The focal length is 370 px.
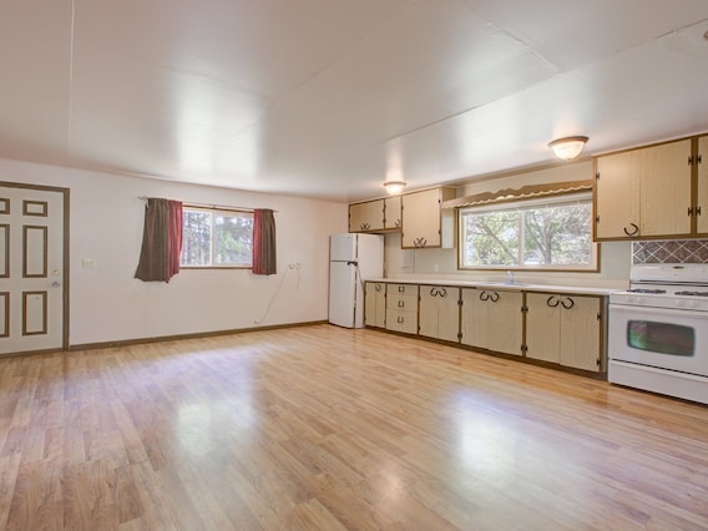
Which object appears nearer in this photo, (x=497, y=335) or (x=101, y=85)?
(x=101, y=85)

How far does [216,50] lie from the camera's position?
198 centimetres

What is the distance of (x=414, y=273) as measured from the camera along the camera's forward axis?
20.8 ft

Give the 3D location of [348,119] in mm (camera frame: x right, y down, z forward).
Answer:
(-50, -1191, 2981)

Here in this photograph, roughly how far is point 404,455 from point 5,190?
5.23 meters

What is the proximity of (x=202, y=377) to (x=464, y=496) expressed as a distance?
2.78 m

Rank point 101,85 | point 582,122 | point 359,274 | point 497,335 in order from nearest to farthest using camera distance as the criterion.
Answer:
point 101,85 → point 582,122 → point 497,335 → point 359,274

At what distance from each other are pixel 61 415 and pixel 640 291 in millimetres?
5208

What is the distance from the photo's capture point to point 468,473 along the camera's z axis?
6.86 ft

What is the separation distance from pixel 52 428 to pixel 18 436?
0.19 m

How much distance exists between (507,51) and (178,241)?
4702 mm

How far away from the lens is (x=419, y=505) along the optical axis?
180 centimetres

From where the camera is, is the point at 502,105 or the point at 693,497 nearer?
the point at 693,497

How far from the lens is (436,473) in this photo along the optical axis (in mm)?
2080

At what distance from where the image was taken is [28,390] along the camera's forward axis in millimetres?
3187

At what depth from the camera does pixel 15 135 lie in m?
3.34

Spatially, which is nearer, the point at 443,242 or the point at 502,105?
the point at 502,105

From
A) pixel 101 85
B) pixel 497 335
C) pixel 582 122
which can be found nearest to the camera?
pixel 101 85

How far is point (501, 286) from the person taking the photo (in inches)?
180

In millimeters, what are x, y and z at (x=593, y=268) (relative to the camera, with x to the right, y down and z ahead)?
(2720, 36, 4283)

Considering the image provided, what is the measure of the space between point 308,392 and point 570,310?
2.88 m

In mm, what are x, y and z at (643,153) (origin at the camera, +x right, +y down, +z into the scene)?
(2790, -1076, 3657)

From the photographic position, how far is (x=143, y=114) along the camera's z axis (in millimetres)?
2850
